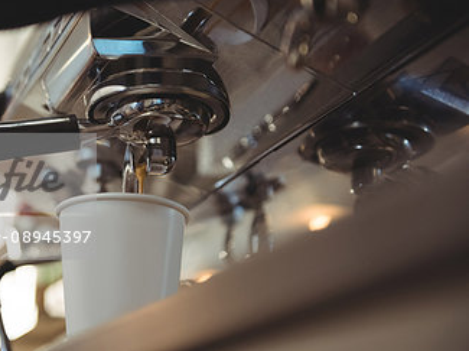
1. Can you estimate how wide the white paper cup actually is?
8.8 cm.
